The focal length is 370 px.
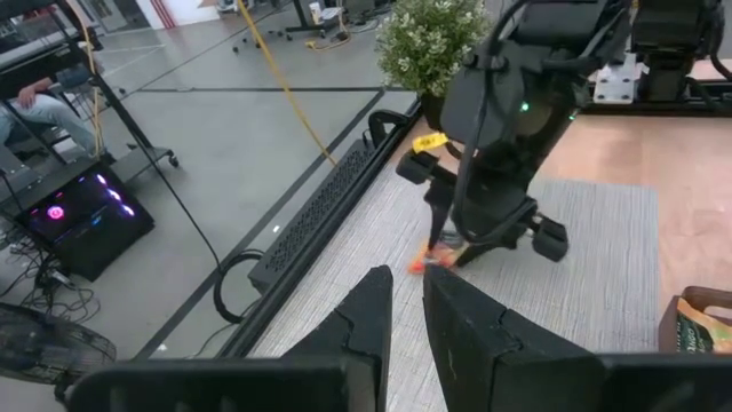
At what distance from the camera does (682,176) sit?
1.431 feet

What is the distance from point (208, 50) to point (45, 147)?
3.245m

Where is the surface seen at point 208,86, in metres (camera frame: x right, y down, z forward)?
(-1.737, -1.341, 3.991)

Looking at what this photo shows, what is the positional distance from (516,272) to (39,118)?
3164 mm

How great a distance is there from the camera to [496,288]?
387mm

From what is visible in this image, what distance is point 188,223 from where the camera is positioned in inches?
84.96

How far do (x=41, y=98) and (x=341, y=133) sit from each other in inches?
79.00

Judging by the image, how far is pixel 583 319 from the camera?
1.118 feet

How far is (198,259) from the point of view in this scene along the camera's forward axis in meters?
1.891

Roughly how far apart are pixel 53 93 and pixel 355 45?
2.606 metres

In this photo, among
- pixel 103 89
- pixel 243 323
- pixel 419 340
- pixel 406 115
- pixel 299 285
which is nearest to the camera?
pixel 419 340

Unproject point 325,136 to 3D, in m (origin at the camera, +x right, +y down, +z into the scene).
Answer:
(-0.301, -0.507, 2.563)

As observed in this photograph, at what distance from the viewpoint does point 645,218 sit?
1.336ft

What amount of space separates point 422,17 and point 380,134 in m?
0.218

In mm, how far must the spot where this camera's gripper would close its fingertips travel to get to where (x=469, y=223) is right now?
221

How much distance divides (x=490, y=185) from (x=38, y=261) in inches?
101.20

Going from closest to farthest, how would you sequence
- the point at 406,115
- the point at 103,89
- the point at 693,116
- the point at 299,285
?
the point at 299,285, the point at 693,116, the point at 406,115, the point at 103,89

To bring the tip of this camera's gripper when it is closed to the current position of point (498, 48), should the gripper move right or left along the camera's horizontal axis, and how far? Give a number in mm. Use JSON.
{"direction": "right", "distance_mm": 80}

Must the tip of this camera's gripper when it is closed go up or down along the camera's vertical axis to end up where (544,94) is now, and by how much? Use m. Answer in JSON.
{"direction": "up", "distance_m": 0.107}

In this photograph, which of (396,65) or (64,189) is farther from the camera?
(64,189)

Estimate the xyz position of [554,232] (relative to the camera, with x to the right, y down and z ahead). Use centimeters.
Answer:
(17.3, 2.1, 34.5)

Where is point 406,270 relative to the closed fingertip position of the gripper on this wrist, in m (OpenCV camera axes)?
(0.034, 0.052, 0.325)

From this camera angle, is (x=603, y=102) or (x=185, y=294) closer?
(x=603, y=102)

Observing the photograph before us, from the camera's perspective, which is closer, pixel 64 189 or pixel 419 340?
pixel 419 340

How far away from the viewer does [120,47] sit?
5469 millimetres

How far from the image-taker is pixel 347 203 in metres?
0.533

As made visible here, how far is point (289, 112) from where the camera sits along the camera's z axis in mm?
2997
